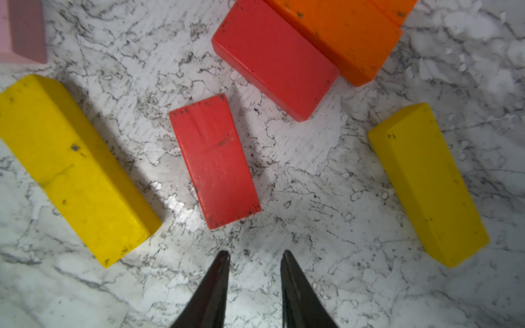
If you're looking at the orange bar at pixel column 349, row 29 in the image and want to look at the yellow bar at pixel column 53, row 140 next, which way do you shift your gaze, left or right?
Left
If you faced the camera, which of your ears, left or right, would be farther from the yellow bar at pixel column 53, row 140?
Left
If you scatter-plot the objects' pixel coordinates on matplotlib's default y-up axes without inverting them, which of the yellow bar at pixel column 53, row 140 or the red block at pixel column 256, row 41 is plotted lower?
The red block
